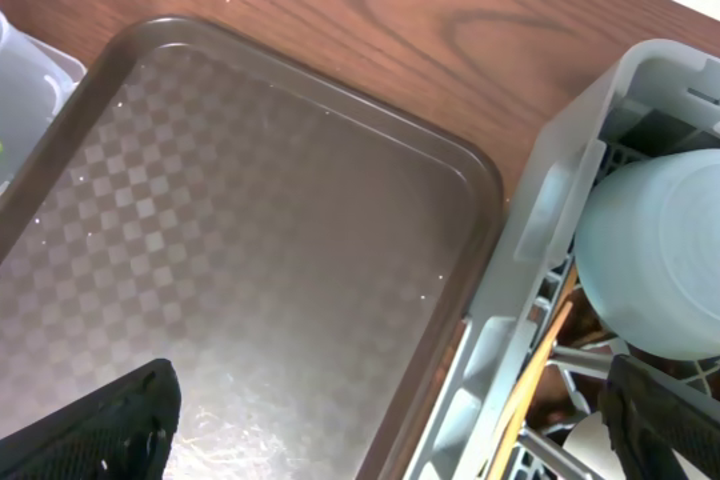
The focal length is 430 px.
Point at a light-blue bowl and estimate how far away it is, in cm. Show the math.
Location: (700, 254)
Endpoints: (693, 151), (693, 359)
Size in the image = 359 - 151 = 208 px
Physical size ~ 10.6 cm
Distance from the camera = focal length * physical size / size in the image = 430 * 10.6 / 208 = 21.9 cm
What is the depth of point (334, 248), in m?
0.297
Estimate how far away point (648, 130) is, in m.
0.270
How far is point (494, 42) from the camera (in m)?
0.332
